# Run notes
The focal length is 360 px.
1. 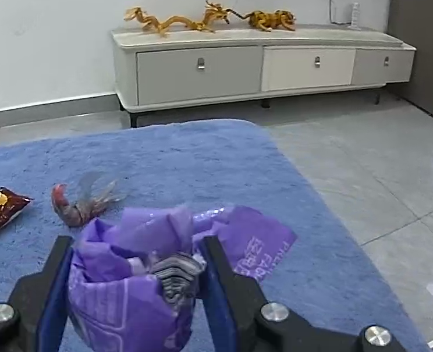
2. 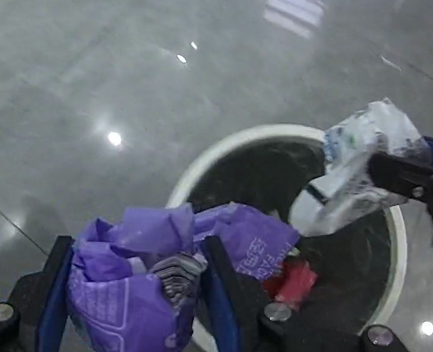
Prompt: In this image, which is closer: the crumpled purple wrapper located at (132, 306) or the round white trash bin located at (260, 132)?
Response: The crumpled purple wrapper.

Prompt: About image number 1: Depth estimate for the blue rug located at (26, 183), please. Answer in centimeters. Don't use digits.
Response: Forty-four centimetres.

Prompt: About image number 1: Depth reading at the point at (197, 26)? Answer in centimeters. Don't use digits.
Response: One hundred fifty-six centimetres.

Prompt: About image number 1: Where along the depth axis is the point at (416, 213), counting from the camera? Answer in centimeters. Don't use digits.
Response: One hundred twenty-three centimetres.

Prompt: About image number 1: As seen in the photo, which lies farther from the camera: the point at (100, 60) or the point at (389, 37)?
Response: The point at (389, 37).

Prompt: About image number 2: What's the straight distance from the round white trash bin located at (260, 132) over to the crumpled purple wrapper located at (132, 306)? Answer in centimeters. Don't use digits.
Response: Thirty-two centimetres.

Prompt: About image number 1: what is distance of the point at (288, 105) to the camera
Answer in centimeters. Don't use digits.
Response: One hundred ninety-seven centimetres.

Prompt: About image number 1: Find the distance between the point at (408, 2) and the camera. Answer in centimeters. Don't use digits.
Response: One hundred ninety-two centimetres.

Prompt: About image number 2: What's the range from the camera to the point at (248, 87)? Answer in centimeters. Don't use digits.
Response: Seventy-three centimetres.

